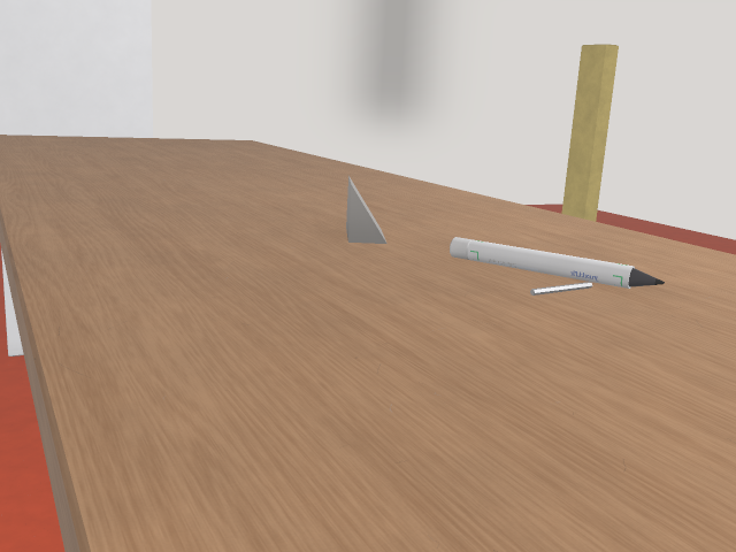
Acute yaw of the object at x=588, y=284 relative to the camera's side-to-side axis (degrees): 32 degrees
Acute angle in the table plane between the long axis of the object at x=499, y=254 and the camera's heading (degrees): 58 degrees
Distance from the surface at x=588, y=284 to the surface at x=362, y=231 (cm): 17.8 centimetres
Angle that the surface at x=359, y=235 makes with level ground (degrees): 90 degrees
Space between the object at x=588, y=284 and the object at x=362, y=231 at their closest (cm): 15.4 centimetres
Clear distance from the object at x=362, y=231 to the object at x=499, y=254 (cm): 5.8 centimetres
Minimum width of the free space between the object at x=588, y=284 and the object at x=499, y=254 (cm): 1.0 centimetres
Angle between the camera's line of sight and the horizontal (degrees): 14 degrees
